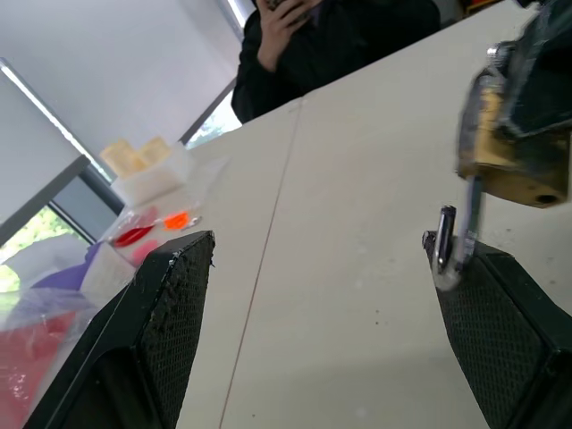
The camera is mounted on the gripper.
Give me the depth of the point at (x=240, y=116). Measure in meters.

Roughly 0.930 meters

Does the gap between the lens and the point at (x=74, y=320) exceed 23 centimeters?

Yes

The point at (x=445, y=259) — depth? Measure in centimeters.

Roughly 8.6 centimeters

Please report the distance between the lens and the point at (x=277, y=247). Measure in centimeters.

Roughly 33.7 centimeters

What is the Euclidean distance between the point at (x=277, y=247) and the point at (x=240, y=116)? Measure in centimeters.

Roughly 67.1 centimeters

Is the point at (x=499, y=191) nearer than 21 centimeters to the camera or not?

Yes

